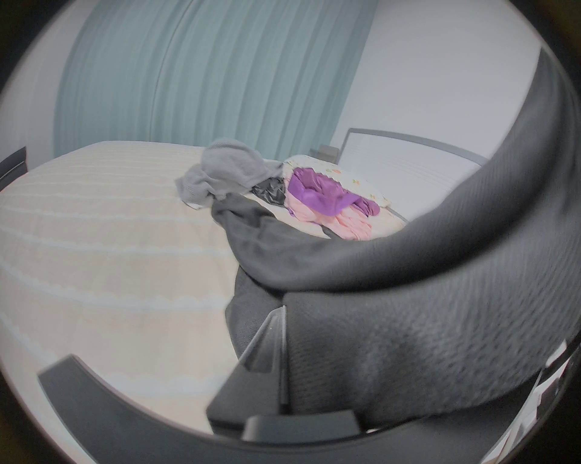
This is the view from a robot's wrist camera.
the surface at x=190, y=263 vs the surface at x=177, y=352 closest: the surface at x=177, y=352
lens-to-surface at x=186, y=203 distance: 26.4cm
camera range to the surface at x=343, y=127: 126.1cm
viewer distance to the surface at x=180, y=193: 26.3cm
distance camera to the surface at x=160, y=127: 95.5cm
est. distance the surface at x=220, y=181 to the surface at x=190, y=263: 20.5cm
